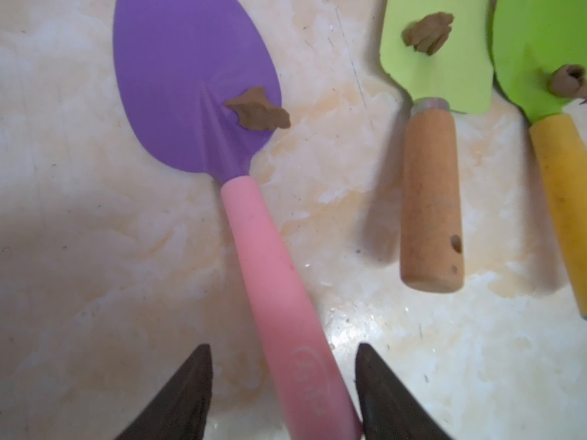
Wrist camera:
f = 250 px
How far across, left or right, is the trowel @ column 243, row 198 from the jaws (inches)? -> Approximately 0.7 in left.
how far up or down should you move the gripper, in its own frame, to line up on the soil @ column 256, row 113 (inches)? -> Go 3.0 in up.
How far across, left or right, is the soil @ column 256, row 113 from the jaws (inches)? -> Approximately 0.5 in left.
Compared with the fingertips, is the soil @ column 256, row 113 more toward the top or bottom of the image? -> The soil @ column 256, row 113 is nearer the top of the image than the fingertips.
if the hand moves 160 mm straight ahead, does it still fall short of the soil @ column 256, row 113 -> Nope.
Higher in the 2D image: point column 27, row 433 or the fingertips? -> The fingertips are higher in the 2D image.
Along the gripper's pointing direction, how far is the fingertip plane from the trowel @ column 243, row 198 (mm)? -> I'd say 37 mm.
